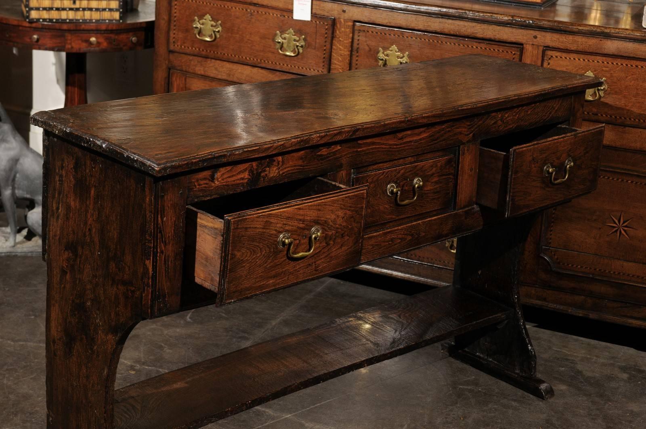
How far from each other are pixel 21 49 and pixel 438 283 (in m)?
2.81

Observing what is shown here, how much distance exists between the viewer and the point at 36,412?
255cm

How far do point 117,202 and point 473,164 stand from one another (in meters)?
1.04

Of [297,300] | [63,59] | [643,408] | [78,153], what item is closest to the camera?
[78,153]

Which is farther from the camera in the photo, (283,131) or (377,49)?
(377,49)

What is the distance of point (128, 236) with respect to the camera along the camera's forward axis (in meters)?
1.69

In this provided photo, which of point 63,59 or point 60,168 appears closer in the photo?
point 60,168

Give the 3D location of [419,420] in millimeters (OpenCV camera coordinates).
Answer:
(306, 651, 2664)

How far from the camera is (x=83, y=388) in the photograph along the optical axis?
1.89 m

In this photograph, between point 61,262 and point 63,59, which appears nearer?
point 61,262

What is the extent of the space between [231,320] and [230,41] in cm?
115

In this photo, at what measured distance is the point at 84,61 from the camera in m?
3.88

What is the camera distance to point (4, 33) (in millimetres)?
3588

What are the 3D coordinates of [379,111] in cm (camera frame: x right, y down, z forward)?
(14, -25, 206)

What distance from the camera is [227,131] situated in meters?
1.81

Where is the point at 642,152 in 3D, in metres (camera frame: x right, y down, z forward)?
(1.14, -0.22, 2.99)

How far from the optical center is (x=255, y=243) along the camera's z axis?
1677 mm

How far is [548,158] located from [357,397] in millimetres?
1018

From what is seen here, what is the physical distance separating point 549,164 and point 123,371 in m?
1.53

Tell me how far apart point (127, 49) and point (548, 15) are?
5.92ft

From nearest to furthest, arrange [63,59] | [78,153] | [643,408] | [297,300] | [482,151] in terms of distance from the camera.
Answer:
[78,153] < [482,151] < [643,408] < [297,300] < [63,59]

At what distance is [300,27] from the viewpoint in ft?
10.9

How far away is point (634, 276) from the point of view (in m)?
3.12
